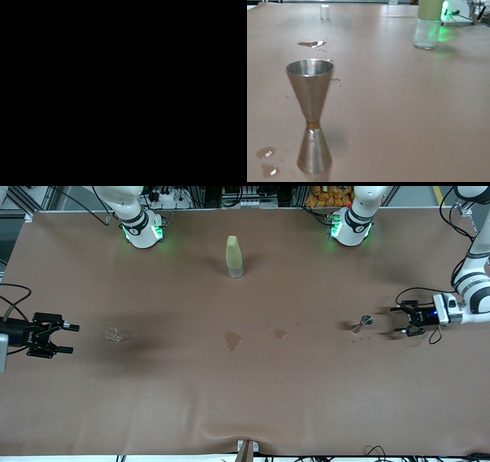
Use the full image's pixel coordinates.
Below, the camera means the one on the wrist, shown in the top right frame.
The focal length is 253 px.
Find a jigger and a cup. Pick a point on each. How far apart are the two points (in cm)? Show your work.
Jigger: pixel (311, 114), depth ≈ 25.6 cm
Cup: pixel (325, 11), depth ≈ 120.6 cm
Difference across the image ≈ 45.3 cm
Depth difference = 120.6 − 25.6 = 95.0 cm
Total distance = √(difference across the image² + depth difference²) = √(45.3² + 95.0²) = 105.2 cm
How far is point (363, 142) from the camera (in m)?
0.336
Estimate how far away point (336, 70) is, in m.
0.578
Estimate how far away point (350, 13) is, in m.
1.363
